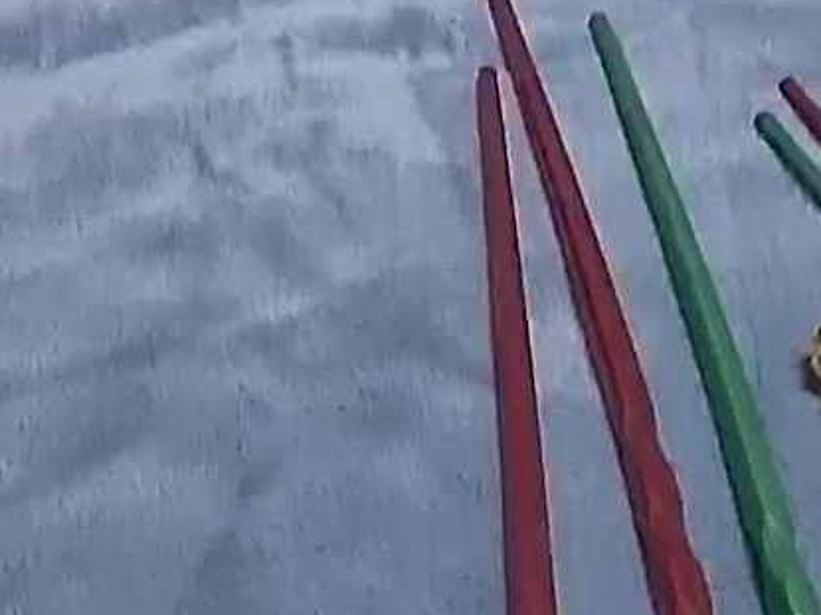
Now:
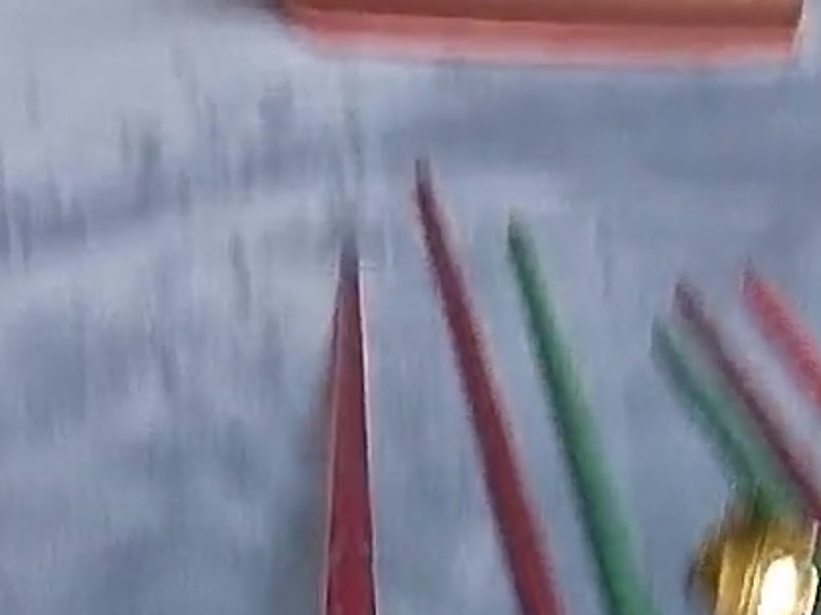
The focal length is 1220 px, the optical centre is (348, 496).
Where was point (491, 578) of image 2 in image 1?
[569, 364]
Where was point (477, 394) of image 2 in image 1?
[555, 176]
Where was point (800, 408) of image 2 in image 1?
out of view
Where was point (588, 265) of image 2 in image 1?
[679, 54]
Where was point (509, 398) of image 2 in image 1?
[592, 182]
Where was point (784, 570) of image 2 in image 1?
out of view
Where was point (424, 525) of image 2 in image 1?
[490, 309]
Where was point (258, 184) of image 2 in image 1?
out of view
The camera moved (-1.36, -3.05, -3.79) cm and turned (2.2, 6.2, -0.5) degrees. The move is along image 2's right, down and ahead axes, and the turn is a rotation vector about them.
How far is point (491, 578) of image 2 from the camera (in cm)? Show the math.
In image 1: (569, 364)
Lens distortion: small
Without the rotation = (569, 364) rotated by (-2.2, -6.2, 0.5) degrees = (435, 414)
Shift in y = 414 − 578 = -164 px
Pixels from centre = 414 − 496 = -82 px
Depth = (focal length × move down − pixels from centre × move ahead) ÷ shift = (1220 × (-3.05) − (-82) × (-3.79)) ÷ (-164) = (-3721 − 310.78) ÷ (-164) = -4031.78 ÷ (-164) = 24.6 cm
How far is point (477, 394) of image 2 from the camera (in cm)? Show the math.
In image 1: (555, 176)
Lens distortion: too large to triangulate
Depth by eye ≈ 27.4 cm
